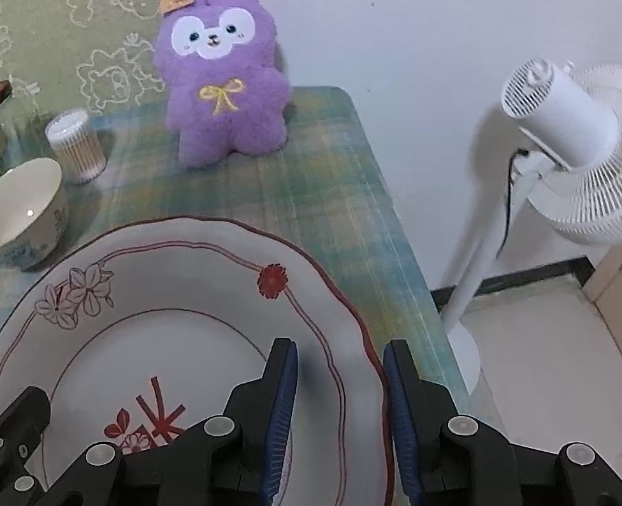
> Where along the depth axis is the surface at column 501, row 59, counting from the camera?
51.4 cm
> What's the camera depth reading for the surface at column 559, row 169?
47.2 cm
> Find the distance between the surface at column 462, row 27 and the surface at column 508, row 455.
57.3 cm
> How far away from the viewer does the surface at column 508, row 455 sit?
6.4 cm
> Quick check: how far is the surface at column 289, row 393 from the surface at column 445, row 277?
94.5 cm
